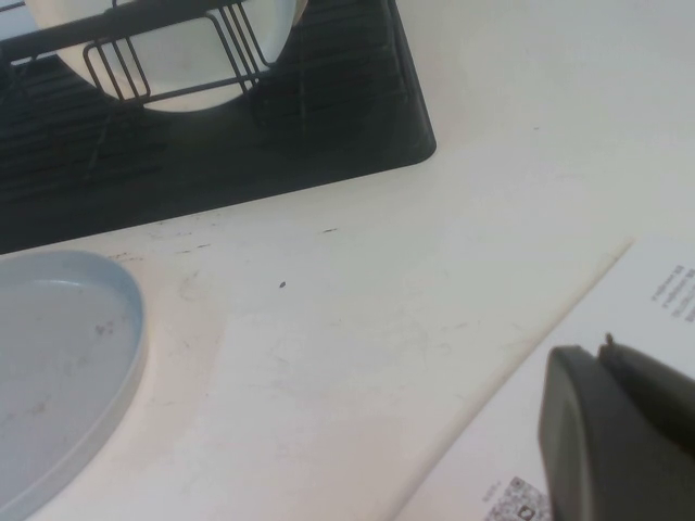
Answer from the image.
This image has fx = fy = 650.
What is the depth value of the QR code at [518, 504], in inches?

~8.9in

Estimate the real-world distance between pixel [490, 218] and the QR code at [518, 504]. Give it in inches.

~6.7in

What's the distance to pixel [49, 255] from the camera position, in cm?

~40.3cm

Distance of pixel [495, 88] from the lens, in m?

~0.451m

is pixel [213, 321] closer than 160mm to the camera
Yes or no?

no

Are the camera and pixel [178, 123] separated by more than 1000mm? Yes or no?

no

